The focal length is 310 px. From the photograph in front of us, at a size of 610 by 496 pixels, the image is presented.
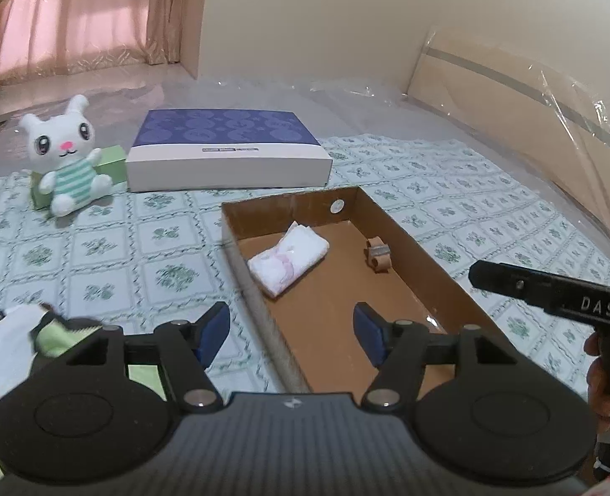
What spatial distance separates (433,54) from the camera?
4.680 ft

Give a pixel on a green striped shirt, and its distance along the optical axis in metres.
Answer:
[75, 181], 0.372 metres

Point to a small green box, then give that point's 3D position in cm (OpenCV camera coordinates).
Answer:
(112, 165), at (-32.8, -13.7, 44.7)

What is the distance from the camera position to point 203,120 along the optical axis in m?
0.595

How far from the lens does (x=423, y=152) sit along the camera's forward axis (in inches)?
32.93

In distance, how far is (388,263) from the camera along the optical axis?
411mm

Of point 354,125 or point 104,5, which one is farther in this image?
point 104,5

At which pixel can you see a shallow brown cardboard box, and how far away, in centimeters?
[401,234], 40.3 centimeters

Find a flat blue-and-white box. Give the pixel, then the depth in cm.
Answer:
(225, 154), 48.9 cm

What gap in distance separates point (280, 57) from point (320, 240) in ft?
3.795

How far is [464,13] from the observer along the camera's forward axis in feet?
3.903

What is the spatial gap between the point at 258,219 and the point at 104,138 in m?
0.491

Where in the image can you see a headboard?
(531, 105)

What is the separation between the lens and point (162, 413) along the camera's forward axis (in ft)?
0.168

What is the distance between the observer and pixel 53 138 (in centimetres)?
32.5

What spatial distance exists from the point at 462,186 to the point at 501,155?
61.8 centimetres

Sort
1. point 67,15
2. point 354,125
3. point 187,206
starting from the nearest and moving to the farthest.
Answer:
point 187,206 → point 354,125 → point 67,15

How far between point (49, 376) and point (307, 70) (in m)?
1.528

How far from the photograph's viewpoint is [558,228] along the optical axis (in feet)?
2.267

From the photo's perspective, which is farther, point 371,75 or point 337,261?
point 371,75

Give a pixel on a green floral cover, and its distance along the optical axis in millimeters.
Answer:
(91, 251), 349 millimeters

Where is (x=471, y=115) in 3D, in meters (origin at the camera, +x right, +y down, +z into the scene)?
(0.851, -0.654, 1.324)

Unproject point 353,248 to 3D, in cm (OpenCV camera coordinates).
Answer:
(7.1, 0.1, 45.1)
